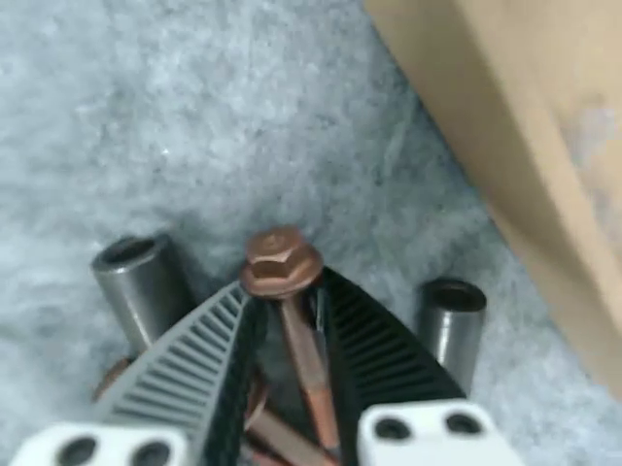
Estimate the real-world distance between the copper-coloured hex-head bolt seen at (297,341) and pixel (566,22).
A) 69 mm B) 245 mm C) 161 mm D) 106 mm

D) 106 mm

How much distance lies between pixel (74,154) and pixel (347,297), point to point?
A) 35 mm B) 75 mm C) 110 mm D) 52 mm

B) 75 mm

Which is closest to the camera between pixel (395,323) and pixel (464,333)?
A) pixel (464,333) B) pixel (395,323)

B) pixel (395,323)

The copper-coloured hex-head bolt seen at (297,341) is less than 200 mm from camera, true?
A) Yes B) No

A) Yes

